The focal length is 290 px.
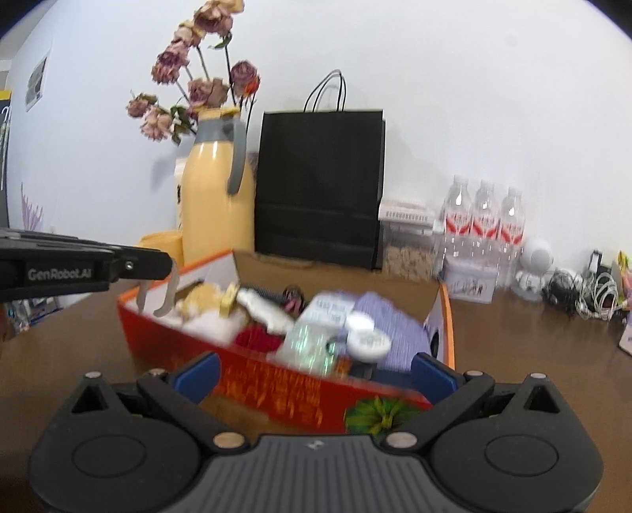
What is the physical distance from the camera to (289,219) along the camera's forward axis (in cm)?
58.4

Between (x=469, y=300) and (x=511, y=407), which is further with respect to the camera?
(x=469, y=300)

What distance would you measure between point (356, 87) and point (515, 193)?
41.8 cm

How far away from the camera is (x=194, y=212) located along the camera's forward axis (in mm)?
468

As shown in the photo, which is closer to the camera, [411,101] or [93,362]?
[93,362]

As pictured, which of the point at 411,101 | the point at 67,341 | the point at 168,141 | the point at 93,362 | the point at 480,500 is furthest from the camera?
the point at 168,141

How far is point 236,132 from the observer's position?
1.309ft

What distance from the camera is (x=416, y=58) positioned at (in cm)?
48.0

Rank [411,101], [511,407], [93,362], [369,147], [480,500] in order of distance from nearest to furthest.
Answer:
[480,500] → [511,407] → [93,362] → [369,147] → [411,101]

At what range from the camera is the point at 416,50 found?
0.47 m

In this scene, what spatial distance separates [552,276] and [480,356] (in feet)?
1.27

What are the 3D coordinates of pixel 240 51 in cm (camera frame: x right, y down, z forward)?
(-20.2, -62.0, 57.8)

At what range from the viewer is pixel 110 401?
0.198ft

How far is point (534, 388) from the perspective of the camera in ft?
0.23

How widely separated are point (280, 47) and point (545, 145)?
2.213ft

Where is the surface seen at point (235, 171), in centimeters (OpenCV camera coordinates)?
(-12.7, -17.8, 42.4)

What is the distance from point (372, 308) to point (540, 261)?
44.3 cm

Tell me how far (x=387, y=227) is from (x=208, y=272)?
1.037ft

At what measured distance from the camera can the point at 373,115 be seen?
457mm

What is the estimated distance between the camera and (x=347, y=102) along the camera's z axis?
22.33 inches

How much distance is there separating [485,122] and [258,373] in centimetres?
65.0

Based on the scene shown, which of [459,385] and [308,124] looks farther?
[308,124]

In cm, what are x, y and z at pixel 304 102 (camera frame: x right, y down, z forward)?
(-2.9, -42.7, 59.2)
